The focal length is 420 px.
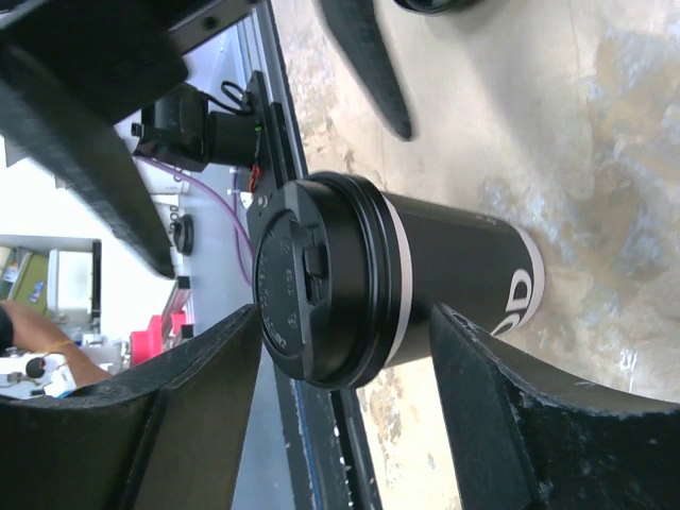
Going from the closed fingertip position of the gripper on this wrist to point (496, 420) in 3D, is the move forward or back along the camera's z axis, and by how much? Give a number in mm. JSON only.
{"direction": "back", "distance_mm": 67}

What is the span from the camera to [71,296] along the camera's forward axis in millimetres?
2169

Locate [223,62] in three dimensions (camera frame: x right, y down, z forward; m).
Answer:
(-0.211, -0.337, 0.700)

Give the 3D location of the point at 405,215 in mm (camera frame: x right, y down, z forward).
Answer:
(21, -17, 152)

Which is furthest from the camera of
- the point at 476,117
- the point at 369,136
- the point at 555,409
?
the point at 369,136

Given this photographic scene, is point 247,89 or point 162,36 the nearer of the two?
point 162,36

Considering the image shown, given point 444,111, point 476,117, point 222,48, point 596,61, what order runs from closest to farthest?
point 596,61, point 476,117, point 444,111, point 222,48

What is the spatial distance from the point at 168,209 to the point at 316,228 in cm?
88.3

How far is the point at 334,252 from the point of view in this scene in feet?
0.435

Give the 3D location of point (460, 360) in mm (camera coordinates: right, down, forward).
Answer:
(29, 26, 108)

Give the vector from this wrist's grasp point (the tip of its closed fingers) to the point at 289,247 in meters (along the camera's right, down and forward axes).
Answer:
(-0.021, -0.023, 0.012)

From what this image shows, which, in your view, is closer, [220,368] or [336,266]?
[220,368]

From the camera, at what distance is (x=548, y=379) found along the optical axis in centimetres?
7.9

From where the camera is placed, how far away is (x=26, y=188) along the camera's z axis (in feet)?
6.719

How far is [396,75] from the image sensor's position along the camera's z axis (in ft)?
0.413

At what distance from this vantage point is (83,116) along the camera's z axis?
0.133m

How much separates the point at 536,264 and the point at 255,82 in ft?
1.530

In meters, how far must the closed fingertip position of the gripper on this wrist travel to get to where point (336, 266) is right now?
0.024

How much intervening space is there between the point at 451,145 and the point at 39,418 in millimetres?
250

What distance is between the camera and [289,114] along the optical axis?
47.6 centimetres

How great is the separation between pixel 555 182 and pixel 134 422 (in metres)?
0.199

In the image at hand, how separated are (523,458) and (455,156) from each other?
212mm

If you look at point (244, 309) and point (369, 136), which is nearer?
point (244, 309)

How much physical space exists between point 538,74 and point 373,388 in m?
0.238

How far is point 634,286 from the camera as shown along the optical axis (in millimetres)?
168

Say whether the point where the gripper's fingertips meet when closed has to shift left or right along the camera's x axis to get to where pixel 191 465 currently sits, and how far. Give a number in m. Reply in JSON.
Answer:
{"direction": "left", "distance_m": 0.030}

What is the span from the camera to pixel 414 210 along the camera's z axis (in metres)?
0.159
